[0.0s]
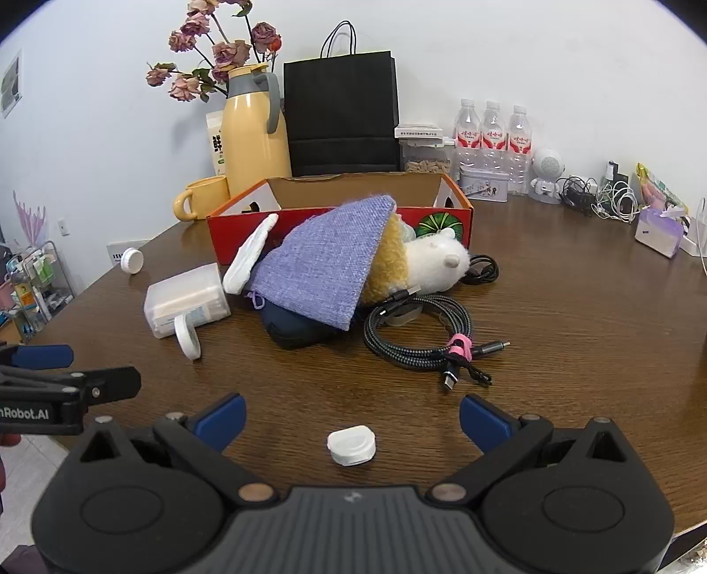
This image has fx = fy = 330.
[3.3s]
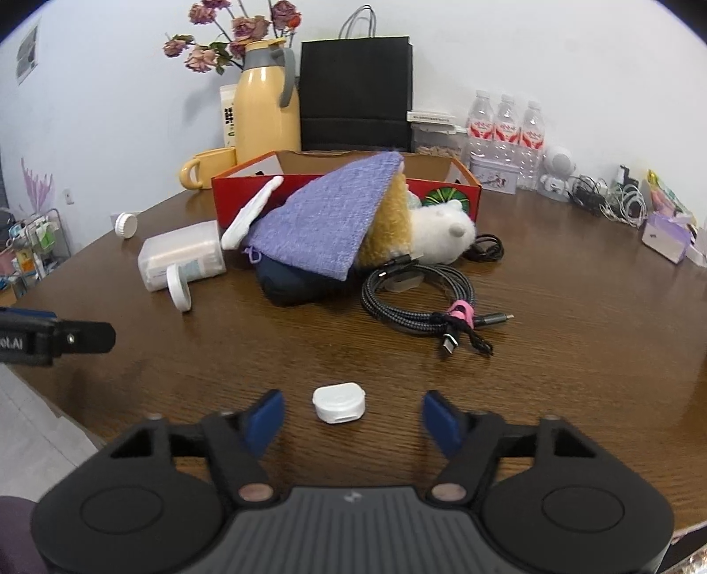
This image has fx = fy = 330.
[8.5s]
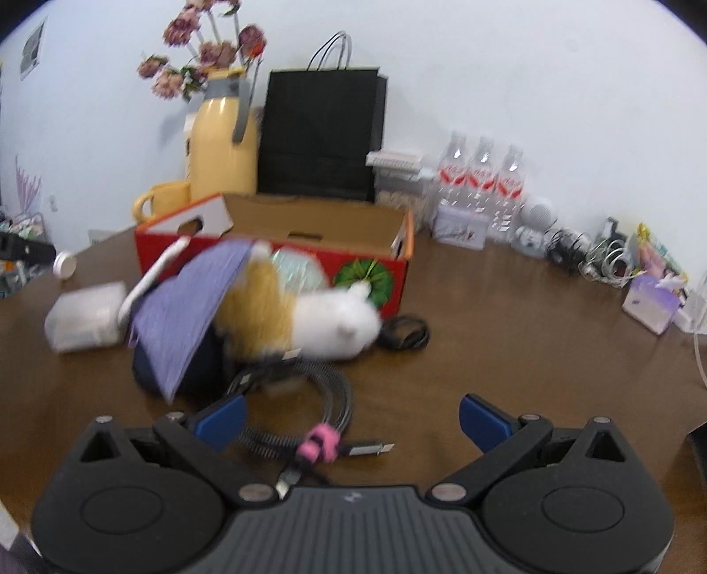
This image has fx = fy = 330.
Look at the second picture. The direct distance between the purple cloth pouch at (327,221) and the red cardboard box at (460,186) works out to 18.7 cm.
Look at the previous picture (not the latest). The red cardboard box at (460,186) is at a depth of 33.0 cm.
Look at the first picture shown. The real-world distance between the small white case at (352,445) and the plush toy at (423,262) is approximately 17.3 cm.
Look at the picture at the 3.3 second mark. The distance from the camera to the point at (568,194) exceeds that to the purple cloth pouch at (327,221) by 41.9 cm.
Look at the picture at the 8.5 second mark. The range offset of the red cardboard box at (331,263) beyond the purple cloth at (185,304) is 12.2 cm.
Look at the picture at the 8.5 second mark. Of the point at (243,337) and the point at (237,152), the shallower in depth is the point at (243,337).
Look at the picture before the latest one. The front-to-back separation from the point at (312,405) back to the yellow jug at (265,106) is 34.1 cm.
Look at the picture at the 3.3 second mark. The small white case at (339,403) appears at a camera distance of 16.6 cm.
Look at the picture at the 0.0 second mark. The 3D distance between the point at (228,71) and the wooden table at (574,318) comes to 75.7 cm.
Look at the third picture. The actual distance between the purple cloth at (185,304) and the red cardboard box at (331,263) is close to 15.5 cm.
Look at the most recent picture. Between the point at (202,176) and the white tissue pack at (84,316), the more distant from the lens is the point at (202,176).
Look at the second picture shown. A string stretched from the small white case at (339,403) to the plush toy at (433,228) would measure 17.8 cm.
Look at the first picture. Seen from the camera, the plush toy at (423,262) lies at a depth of 28.4 cm.
